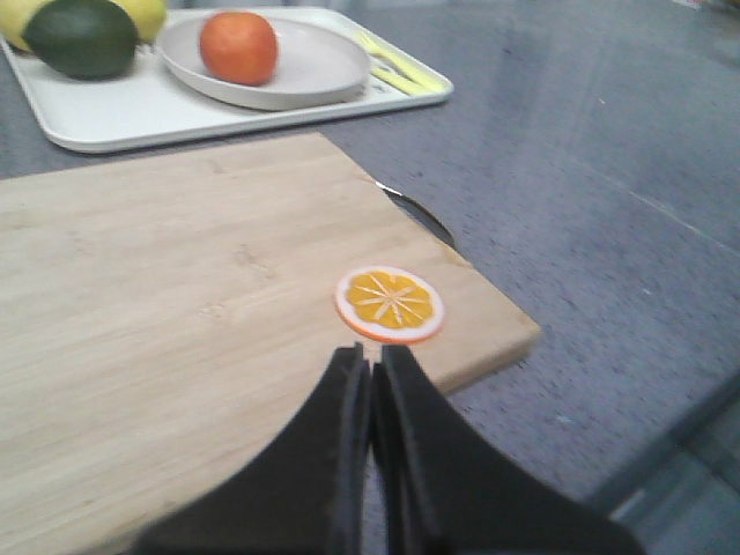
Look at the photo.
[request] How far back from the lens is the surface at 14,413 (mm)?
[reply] Somewhere near 225 millimetres.
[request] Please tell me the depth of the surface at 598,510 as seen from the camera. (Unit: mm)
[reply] 261 millimetres, roughly.
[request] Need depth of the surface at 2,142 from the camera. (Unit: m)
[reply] 0.404 metres or so.
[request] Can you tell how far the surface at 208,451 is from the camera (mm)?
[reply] Looks like 225 millimetres.
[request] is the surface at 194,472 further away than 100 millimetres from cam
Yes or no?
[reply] Yes
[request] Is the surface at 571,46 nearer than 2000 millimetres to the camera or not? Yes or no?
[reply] Yes
